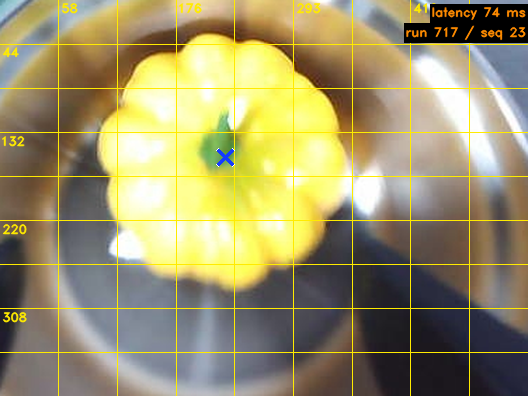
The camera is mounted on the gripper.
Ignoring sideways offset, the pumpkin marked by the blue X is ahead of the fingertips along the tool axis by 6 cm.
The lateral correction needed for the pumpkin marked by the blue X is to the right.
